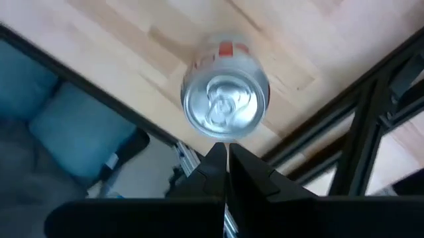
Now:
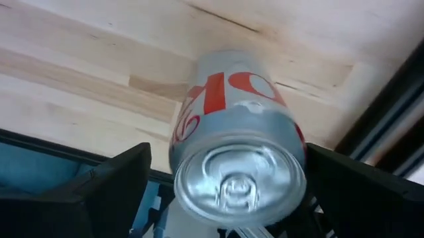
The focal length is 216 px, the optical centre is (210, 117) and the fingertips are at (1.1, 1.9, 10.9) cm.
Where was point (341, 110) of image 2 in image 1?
[298, 109]
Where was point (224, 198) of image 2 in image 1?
[211, 114]
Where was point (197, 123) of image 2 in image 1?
[213, 59]
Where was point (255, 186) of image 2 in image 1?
[234, 110]
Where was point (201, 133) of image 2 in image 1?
[213, 65]
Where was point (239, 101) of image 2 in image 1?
[241, 55]
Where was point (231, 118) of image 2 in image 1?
[234, 61]
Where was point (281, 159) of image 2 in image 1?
[255, 96]
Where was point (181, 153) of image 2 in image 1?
[195, 75]
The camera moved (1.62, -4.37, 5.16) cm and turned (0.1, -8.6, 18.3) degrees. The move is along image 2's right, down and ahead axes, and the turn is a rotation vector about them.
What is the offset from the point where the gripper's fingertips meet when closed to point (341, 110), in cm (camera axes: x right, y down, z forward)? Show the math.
In image 1: (298, 109)
Lens distortion: small
With the camera's turn undone = (298, 109) rotated by (-0.1, 8.6, -18.3) degrees = (330, 74)
Disparity in y = 74 - 110 = -36 px
Pixels from centre = 74 - 117 = -43 px
Depth = (focal length · move down - pixels from centre · move ahead) / disparity = (216 · (-4.37) - (-43) · 5.16) / (-36) = (-943.92 - (-221.88)) / (-36) = -722.04 / (-36) = 20.1 cm
Right of the camera ≈ 12.4 cm
Down from the camera ≈ -0.7 cm
From the fingertips = (right, down, depth) - fingertips = (12.4, -0.7, 20.1) - (1.1, 1.9, 10.9) = (11.3, -2.6, 9.2) cm
Between the fingers? no
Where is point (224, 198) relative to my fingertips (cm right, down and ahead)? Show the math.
In image 1: (211, 114)
Lens distortion: small
With the camera's turn undone = (211, 114) rotated by (-0.1, 8.6, -18.3) degrees = (242, 109)
Disparity in y = 109 - 198 = -89 px
Pixels from centre = 109 - 117 = -8 px
Depth = (focal length · move down - pixels from centre · move ahead) / disparity = (216 · (-4.37) - (-8) · 5.16) / (-89) = (-943.92 - (-41.28)) / (-89) = -902.64 / (-89) = 10.1 cm
Right of the camera = (x - centre x) · depth / focal length = (224 - 210) · 10.1 / 216 = 0.7 cm
Down from the camera = (y - centre y) · depth / focal length = (198 - 117) · 10.1 / 216 = 3.8 cm
From the fingertips = (right, down, depth) - fingertips = (0.7, 3.8, 10.1) - (1.1, 1.9, 10.9) = (-0.4, 1.9, -0.8) cm
Between the fingers? maybe
